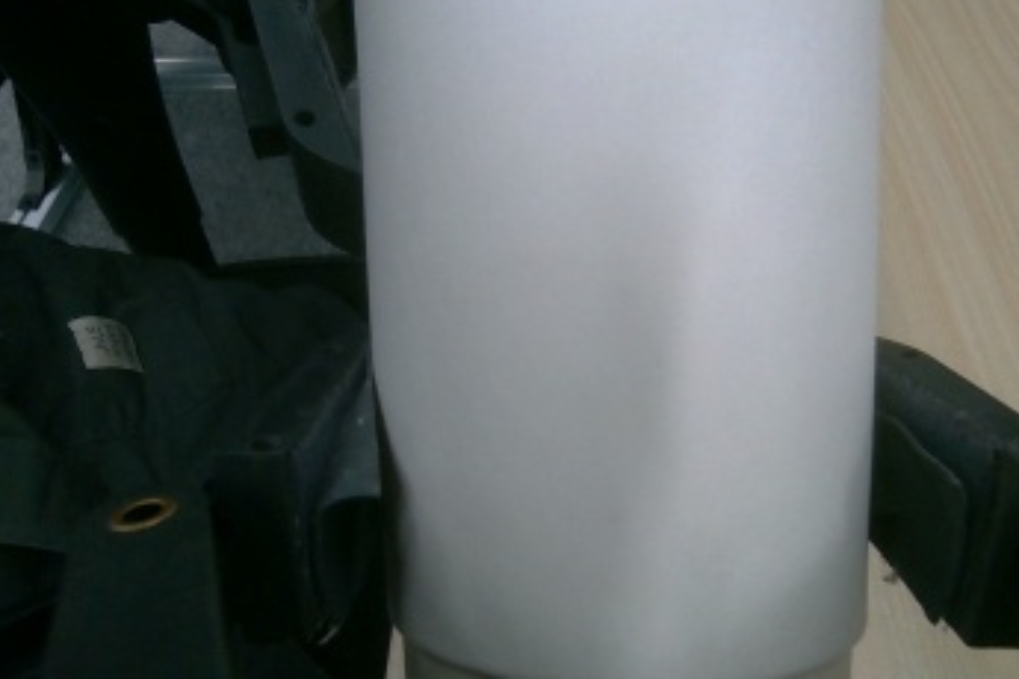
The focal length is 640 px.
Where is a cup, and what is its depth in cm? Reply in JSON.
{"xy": [618, 308], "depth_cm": 6.3}
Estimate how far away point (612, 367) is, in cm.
6.4
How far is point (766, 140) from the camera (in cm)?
6.3
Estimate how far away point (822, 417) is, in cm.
7.0
